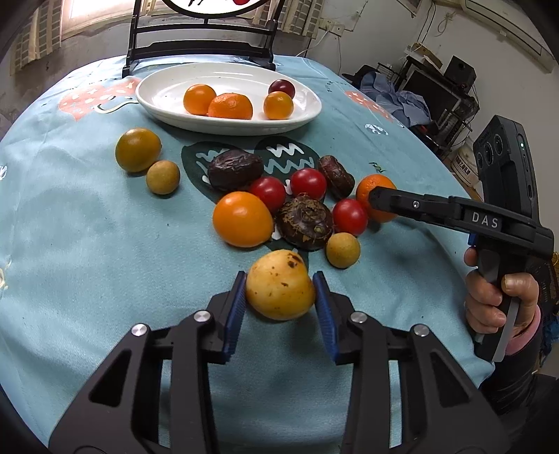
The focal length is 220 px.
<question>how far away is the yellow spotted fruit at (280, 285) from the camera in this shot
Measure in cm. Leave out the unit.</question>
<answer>10.0</answer>
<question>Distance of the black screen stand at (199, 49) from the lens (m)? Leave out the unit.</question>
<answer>0.362</answer>
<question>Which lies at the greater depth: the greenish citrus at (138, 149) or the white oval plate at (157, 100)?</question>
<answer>white oval plate</answer>
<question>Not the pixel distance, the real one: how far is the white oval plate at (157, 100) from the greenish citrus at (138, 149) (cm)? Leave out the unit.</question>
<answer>14.2</answer>
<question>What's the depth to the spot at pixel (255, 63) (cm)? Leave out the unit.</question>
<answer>48.2</answer>
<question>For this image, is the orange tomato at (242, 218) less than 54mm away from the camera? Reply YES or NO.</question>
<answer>NO</answer>
